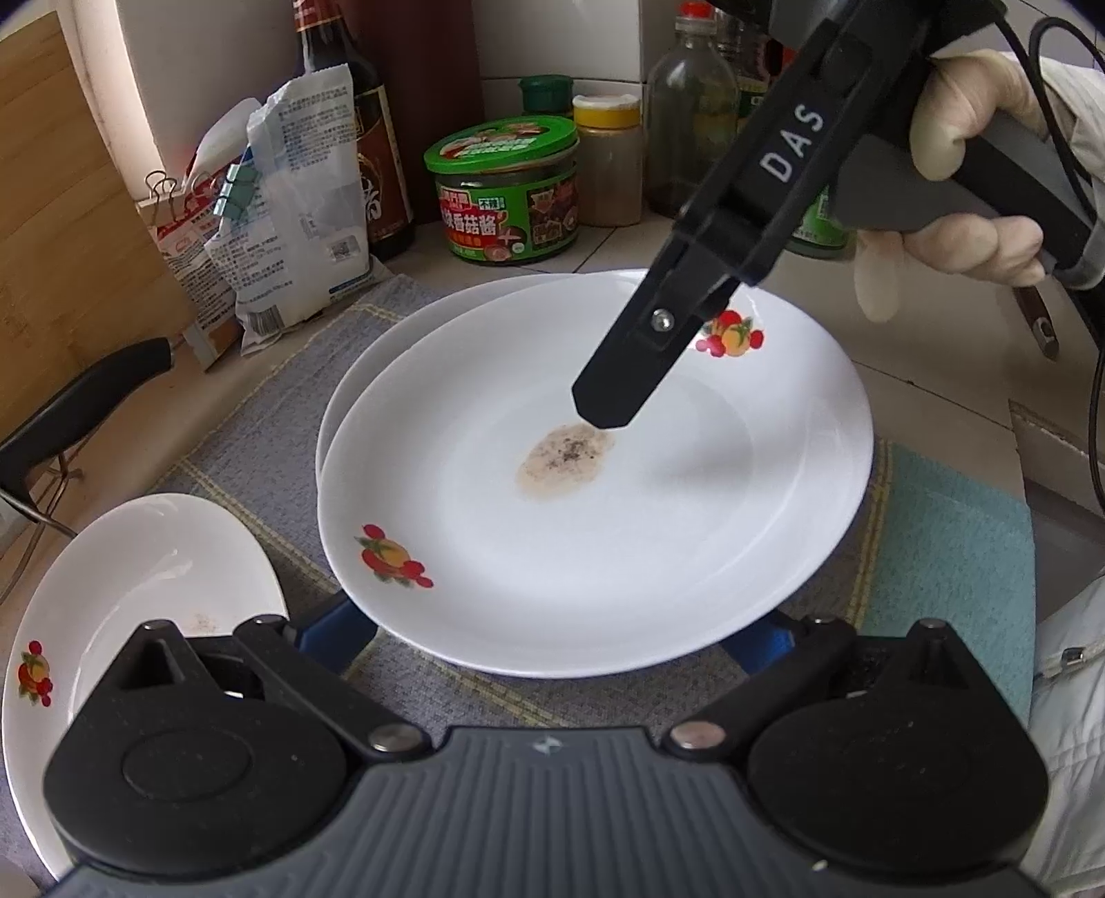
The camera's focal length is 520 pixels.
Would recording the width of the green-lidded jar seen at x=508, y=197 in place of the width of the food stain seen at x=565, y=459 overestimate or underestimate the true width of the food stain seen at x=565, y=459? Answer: overestimate
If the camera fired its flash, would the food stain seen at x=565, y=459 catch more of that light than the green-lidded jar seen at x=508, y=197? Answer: yes
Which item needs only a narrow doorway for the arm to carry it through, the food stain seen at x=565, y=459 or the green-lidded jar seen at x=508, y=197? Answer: the food stain
